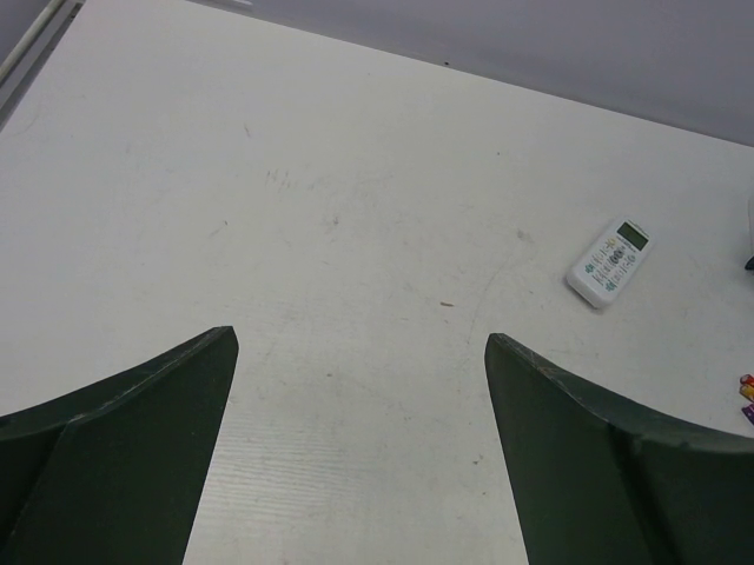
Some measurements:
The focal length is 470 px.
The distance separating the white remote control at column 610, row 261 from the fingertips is 386 mm.
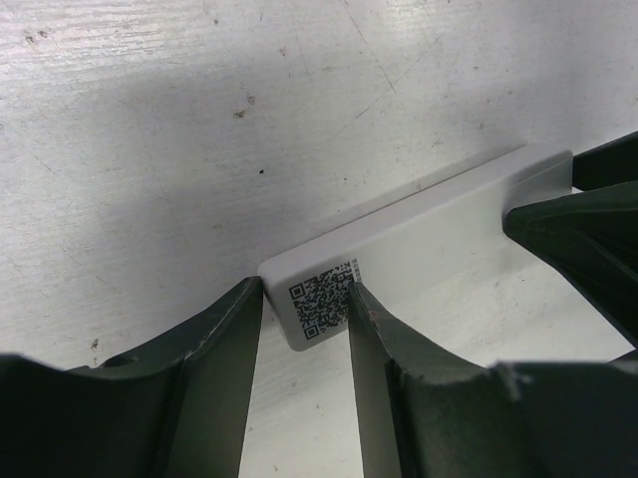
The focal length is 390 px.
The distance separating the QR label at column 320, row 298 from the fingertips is 7 mm.
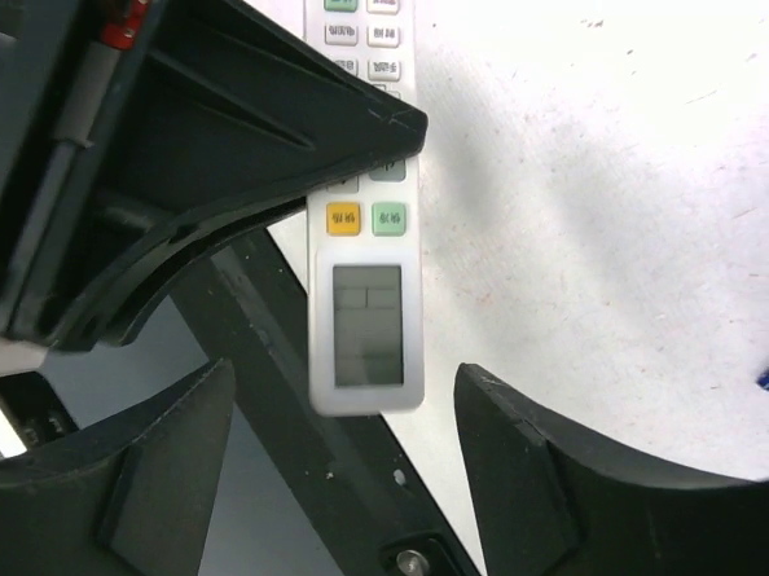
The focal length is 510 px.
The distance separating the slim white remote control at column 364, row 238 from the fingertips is 41 mm.
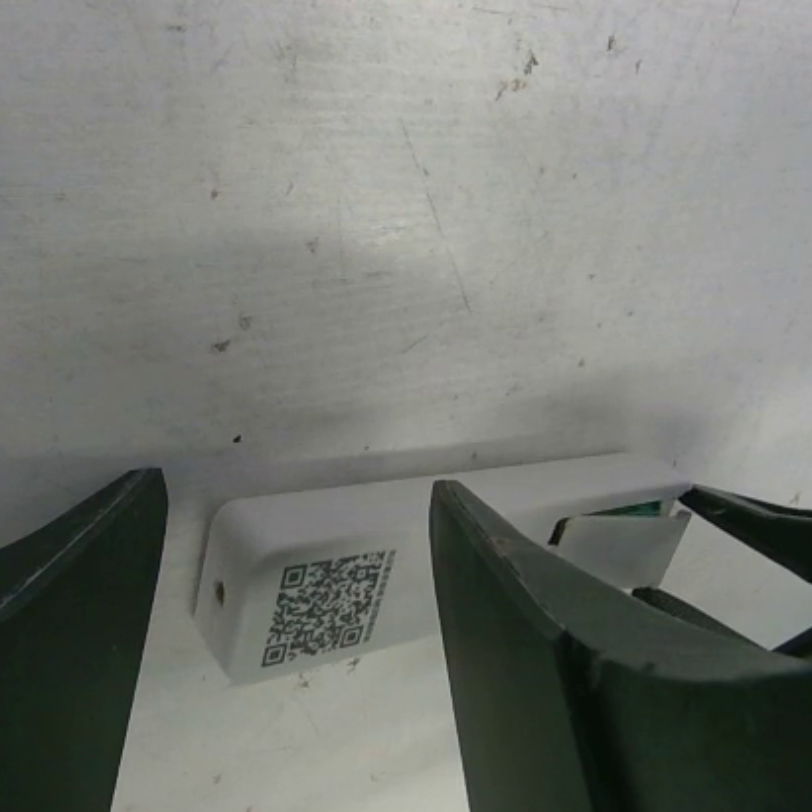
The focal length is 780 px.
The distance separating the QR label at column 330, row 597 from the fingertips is 28 mm.
